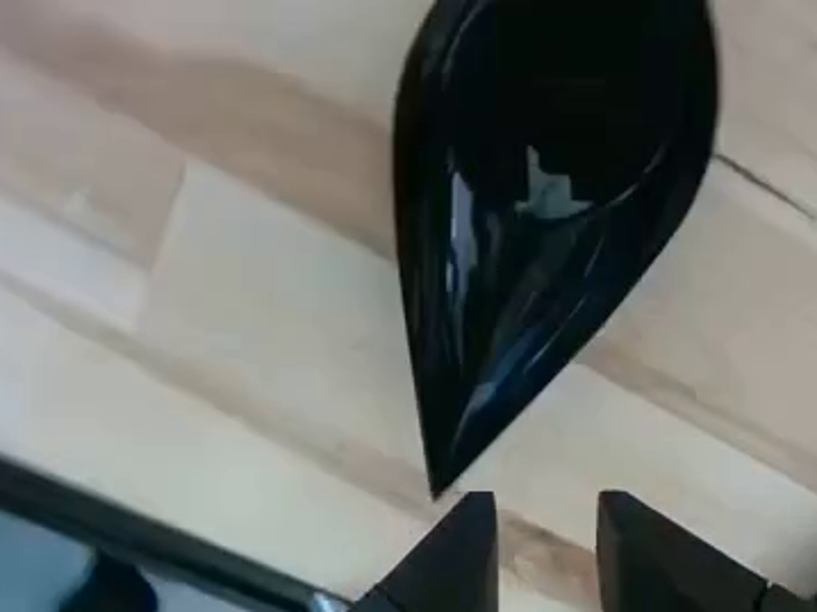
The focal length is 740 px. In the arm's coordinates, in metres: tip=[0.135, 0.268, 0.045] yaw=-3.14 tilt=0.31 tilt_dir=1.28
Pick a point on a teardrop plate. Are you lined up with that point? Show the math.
Teardrop plate: at (542, 194)
Spot straight below the gripper: (569, 345)
Error right in the picture ≈ -0.006 m
Error up in the picture ≈ 0.039 m
Picture right, in the arm's axes = (cos(yaw), sin(yaw)) = (cos(-3.14), sin(-3.14)) = (-1.000, -0.002)
Picture up, in the arm's axes = (-sin(yaw), cos(yaw)) = (0.002, -1.000)
Move = error right × picture right + error up × picture up = -0.006 × (-1.000, -0.002) + 0.039 × (0.002, -1.000) = (0.006, -0.039) m
New position = tip + move = (0.135, 0.268) + (0.006, -0.039) = (0.141, 0.229) m
Length of the move = √(0.006² + (-0.039)²) = 0.039 m
Lined up (within 0.02 m)? 0.039 ≥ 0.02, so no
